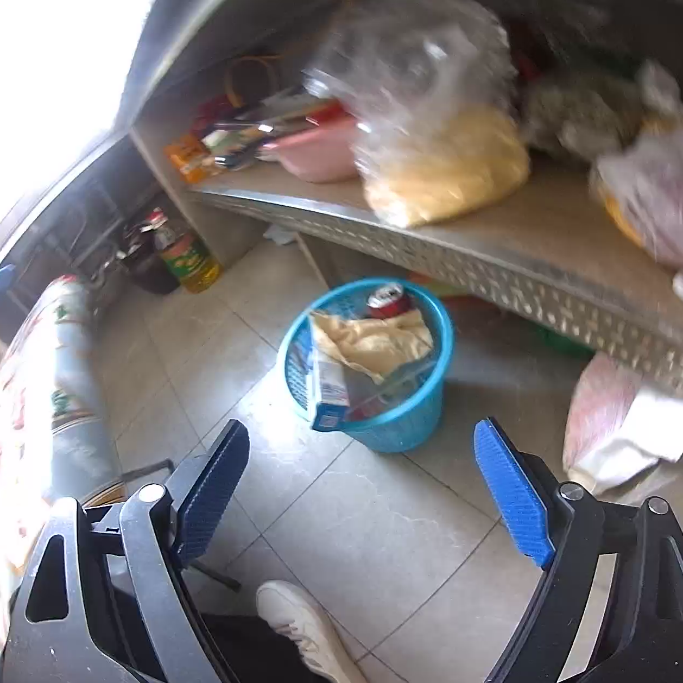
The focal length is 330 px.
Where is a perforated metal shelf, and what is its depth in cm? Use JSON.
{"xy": [462, 253], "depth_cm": 29.1}
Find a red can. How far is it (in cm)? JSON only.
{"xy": [388, 303], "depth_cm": 47.1}
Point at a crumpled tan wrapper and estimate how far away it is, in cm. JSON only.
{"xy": [369, 341], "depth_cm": 43.4}
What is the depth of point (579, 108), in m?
0.228
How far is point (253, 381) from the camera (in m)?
0.769
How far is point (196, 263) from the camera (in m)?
1.067
